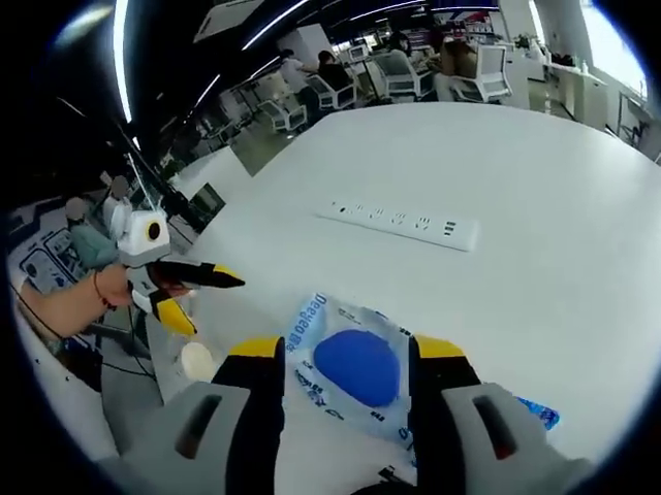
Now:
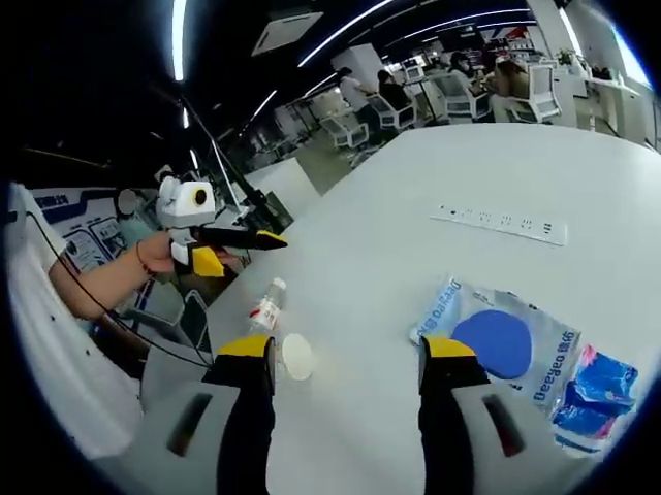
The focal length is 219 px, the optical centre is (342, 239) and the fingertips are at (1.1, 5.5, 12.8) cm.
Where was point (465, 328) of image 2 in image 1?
[325, 348]
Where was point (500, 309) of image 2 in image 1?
[367, 329]
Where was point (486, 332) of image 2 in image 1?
[348, 354]
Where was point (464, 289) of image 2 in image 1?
[329, 304]
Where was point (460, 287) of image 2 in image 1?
[325, 301]
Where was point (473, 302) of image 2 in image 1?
[338, 319]
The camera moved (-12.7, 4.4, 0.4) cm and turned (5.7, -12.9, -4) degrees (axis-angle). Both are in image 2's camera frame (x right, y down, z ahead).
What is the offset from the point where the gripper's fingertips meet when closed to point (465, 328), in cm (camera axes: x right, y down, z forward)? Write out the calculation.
In image 1: (325, 348)
Lens distortion: too large to triangulate
Depth by eye ≈ 22.1 cm
Right of the camera ≈ 15.1 cm
Down from the camera ≈ 10.9 cm
Offset = (right, down, depth) - fingertips = (15.1, 10.9, 22.1) - (1.1, 5.5, 12.8) = (14.0, 5.4, 9.3) cm
Would closing now pinch that exact spot? no
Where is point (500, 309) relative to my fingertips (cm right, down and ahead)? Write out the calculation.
In image 1: (367, 329)
Lens distortion: too large to triangulate
Depth by eye ≈ 21.1 cm
Right of the camera ≈ 19.9 cm
Down from the camera ≈ 8.9 cm
Offset = (right, down, depth) - fingertips = (19.9, 8.9, 21.1) - (1.1, 5.5, 12.8) = (18.8, 3.4, 8.3) cm
Would closing now pinch that exact spot? no
